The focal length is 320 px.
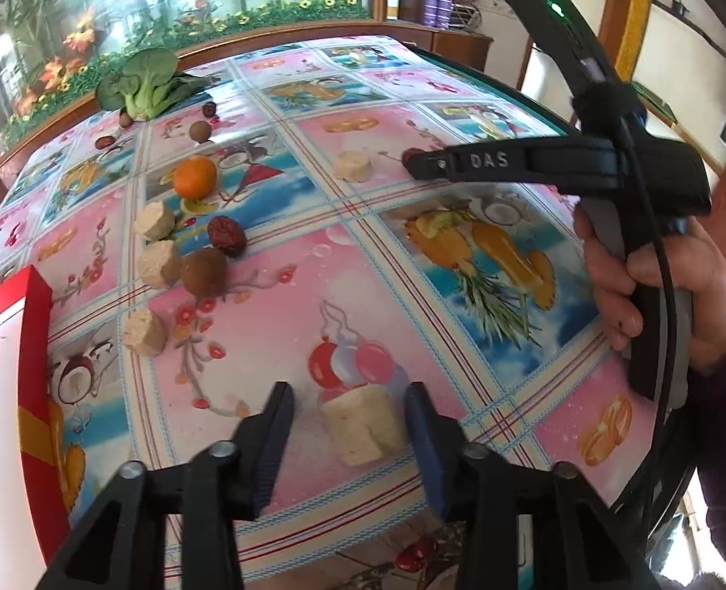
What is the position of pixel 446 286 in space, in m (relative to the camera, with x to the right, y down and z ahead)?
(0.042, -0.004, 0.157)

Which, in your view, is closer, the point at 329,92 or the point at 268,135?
the point at 268,135

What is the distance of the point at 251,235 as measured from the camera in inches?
6.77

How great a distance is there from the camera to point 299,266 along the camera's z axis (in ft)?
0.53

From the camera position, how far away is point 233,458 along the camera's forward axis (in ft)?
0.23

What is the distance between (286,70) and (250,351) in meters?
0.44

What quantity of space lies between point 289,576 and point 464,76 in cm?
60.0

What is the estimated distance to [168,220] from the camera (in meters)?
0.17

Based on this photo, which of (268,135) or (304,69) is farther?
(304,69)

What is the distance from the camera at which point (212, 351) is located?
0.427 feet

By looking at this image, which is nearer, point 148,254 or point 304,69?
point 148,254

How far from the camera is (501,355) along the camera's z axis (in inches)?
5.34

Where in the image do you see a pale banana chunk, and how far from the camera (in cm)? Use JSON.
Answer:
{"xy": [364, 425], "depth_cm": 10.3}

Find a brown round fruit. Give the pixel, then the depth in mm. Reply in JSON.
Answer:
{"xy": [205, 280], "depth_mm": 136}

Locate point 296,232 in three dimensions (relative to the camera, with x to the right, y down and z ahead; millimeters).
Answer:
(-37, -36, 174)

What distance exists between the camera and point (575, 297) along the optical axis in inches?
6.24

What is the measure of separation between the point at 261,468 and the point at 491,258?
0.16 m

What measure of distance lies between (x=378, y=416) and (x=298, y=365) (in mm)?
43

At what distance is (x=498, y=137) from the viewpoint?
0.27 metres
